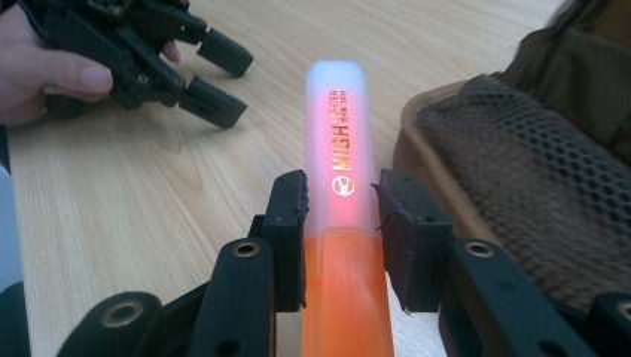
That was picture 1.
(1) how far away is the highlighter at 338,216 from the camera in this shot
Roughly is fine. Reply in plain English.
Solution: The highlighter at 338,216 sits about 85 mm away.
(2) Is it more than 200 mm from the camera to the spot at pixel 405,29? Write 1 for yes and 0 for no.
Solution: 1
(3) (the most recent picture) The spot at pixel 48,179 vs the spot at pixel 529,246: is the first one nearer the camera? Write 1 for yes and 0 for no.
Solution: 0
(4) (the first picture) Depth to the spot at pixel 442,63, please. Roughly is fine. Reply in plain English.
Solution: I'd estimate 276 mm.
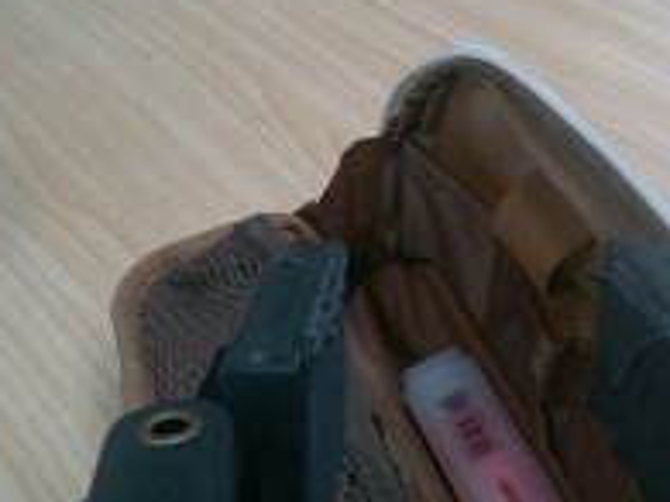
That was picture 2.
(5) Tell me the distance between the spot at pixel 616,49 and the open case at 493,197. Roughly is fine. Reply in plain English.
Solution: Just about 248 mm.
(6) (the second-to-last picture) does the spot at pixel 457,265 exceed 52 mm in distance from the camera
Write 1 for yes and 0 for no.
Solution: 1
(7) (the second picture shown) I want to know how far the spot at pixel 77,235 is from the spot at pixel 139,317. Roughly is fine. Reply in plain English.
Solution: approx 104 mm
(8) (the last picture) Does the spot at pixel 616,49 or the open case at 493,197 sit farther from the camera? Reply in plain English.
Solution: The spot at pixel 616,49 is more distant.
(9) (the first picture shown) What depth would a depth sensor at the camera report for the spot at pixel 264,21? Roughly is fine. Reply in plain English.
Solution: 351 mm, roughly.
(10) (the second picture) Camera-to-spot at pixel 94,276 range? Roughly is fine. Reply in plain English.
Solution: Estimated at 290 mm.
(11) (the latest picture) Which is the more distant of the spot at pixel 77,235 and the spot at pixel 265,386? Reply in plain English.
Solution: Looks like the spot at pixel 77,235.
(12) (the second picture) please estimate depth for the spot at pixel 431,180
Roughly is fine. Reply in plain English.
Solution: Roughly 224 mm from the viewpoint.
